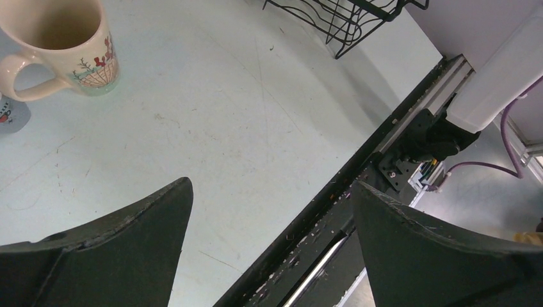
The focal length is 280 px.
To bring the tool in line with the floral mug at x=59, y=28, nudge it left.
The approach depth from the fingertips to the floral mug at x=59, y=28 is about 247 mm.
